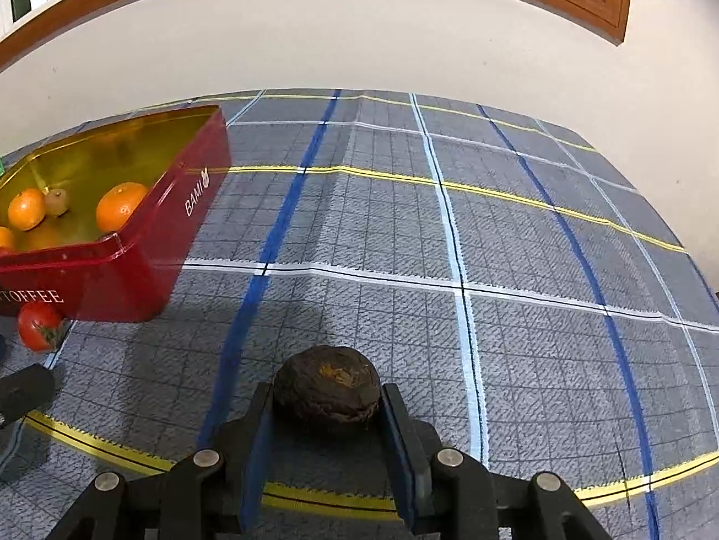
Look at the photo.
A cursor meant for the dark wrinkled fruit located at <326, 390> was placed on the tomato located at <39, 322> by mistake. Which direction, as seen in this photo, corrects it: left or right? Right.
If the picture were mirrored vertically, on which side of the tomato located at <39, 322> would the dark wrinkled fruit located at <326, 390> show up, right or left? Right.
